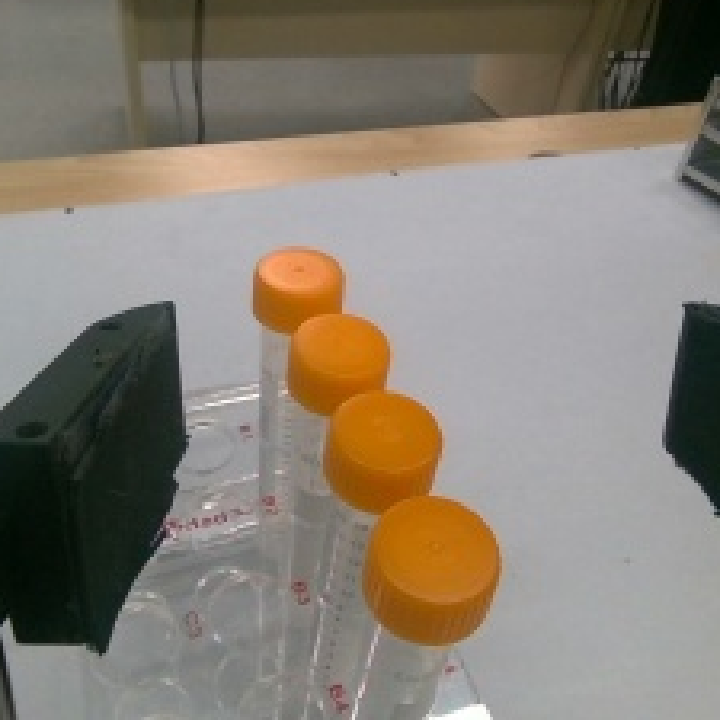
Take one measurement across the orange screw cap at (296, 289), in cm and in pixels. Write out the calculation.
Actual span ≈ 1.9 cm
Edges: (254, 289), (340, 289)
Span in the image = 340 - 254 = 86 px
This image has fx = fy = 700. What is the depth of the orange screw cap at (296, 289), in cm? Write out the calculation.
Depth = focal length · actual span / span in the image = 700 · 1.9 / 86 = 15.5 cm
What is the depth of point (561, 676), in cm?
21.5
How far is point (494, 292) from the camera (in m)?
0.363
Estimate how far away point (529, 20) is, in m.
1.603
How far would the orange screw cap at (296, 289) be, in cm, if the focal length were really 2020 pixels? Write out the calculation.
Depth = focal length · actual span / span in the image = 2020 · 1.9 / 86 = 44.6 cm
